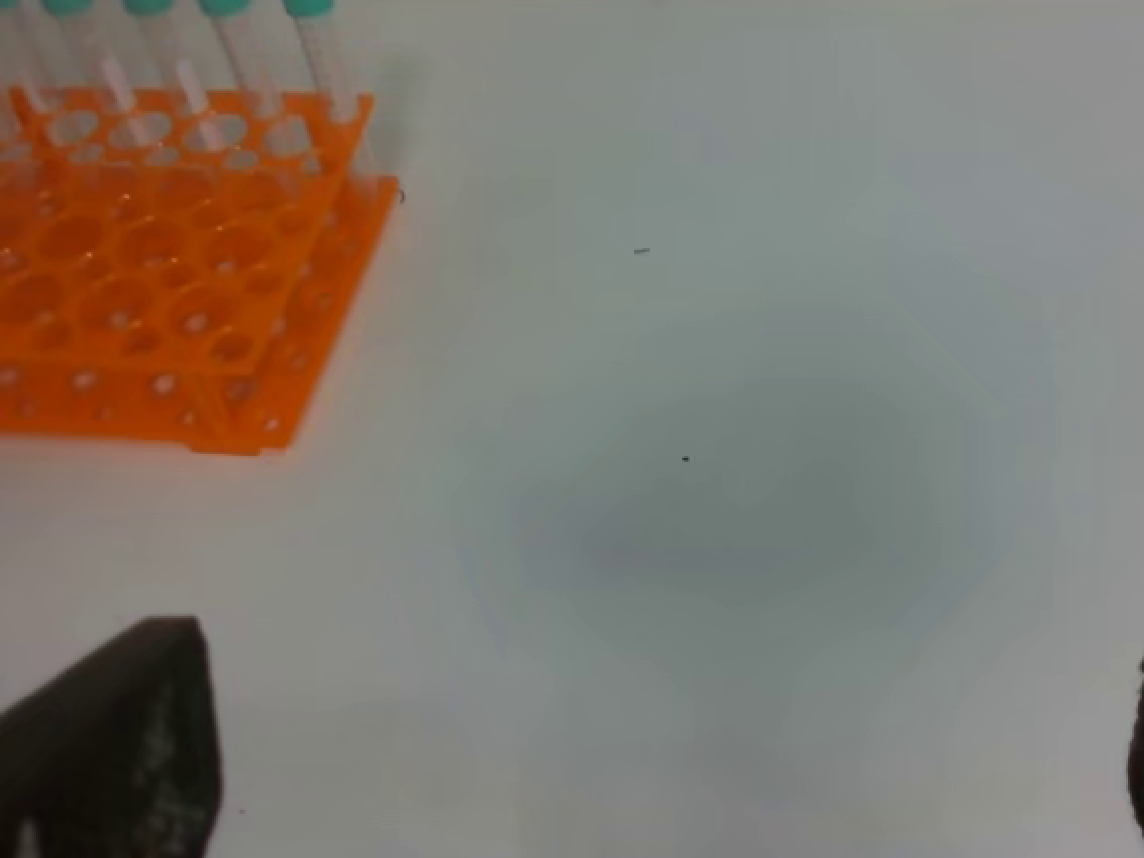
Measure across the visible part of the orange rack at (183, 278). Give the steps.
Physical span ~ 14.2 cm
Opposite edges: (194, 448), (199, 119)
Span in pixels = sqrt((199 - 194)**2 + (448 - 119)**2) = 329 px
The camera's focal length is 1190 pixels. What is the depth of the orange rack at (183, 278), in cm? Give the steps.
Distance = focal length * physical span / span in pixels = 1190 * 14.2 / 329 = 51.4 cm
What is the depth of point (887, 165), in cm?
57.3
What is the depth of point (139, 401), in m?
0.477
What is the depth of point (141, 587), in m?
0.449
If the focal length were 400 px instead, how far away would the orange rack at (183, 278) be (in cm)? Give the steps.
Distance = focal length * physical span / span in pixels = 400 * 14.2 / 329 = 17.3 cm
